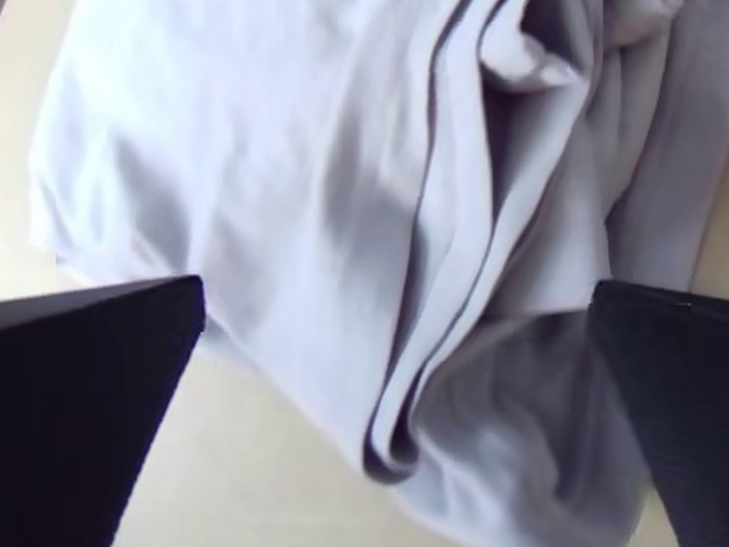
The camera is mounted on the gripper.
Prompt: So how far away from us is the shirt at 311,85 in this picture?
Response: 6.8 in.

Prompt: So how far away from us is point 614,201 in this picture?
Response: 6.4 in.

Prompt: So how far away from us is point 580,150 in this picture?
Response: 5.4 in.

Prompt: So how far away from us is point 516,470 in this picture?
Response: 6.2 in.

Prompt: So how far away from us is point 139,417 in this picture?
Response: 3.5 in.

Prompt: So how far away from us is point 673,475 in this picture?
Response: 3.3 in.

